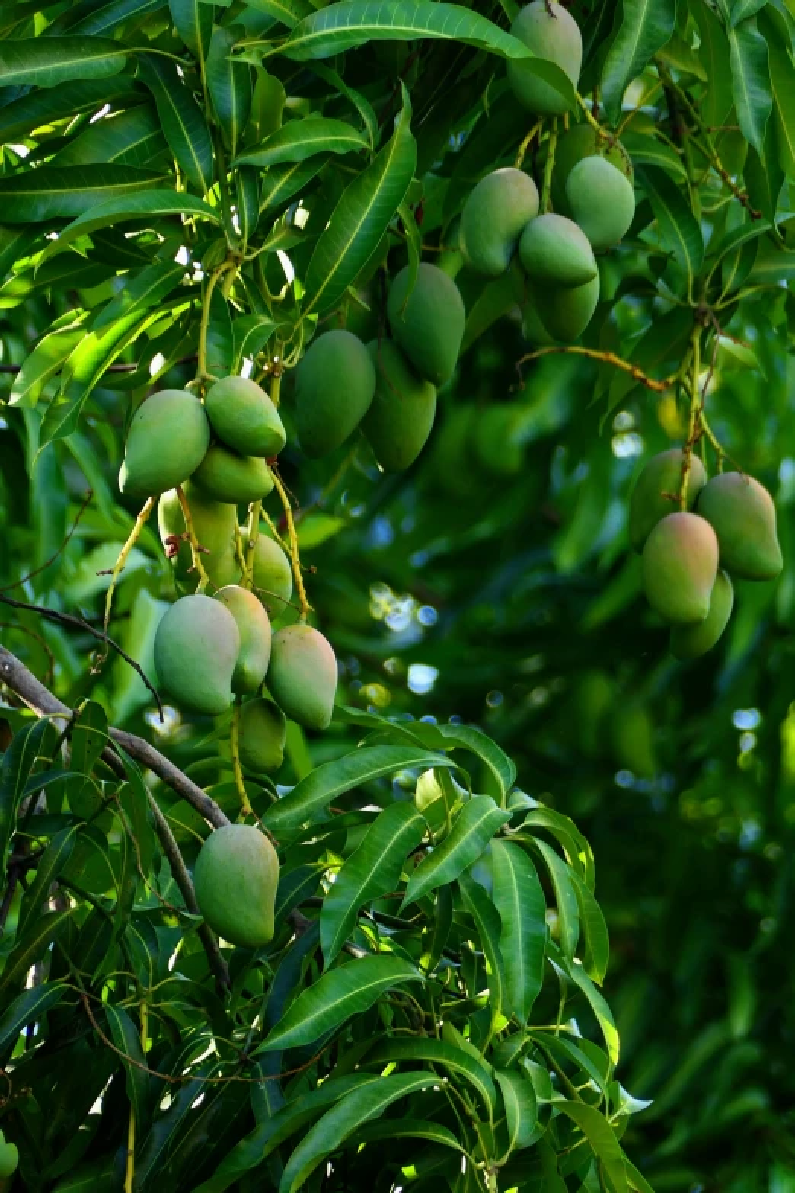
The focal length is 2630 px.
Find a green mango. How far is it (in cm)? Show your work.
Pixel: (332, 390)
Opposite edges: (316, 457), (346, 331)
Span in pixels = √((346 - 316)² + (457 - 331)²) = 130 px
Physical span ≈ 11.0 cm
Distance = focal length · physical span / span in pixels = 2630 · 11.0 / 130 = 222.5 cm
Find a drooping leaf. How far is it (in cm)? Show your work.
Pixel: (337, 1000)
Opposite edges: (253, 1053), (405, 962)
Span in pixels = √((405 - 253)² + (1053 - 962)²) = 177 px
Physical span ≈ 13.2 cm
Distance = focal length · physical span / span in pixels = 2630 · 13.2 / 177 = 196.1 cm
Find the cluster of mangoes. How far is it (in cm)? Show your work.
Pixel: (236, 611)
Opposite edges: (188, 392), (270, 770)
Span in pixels = √((270 - 188)² + (770 - 392)²) = 387 px
Physical span ≈ 28.9 cm
Distance = focal length · physical span / span in pixels = 2630 · 28.9 / 387 = 196.4 cm
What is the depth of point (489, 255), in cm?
223.2
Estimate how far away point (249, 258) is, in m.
2.072
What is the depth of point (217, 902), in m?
2.008
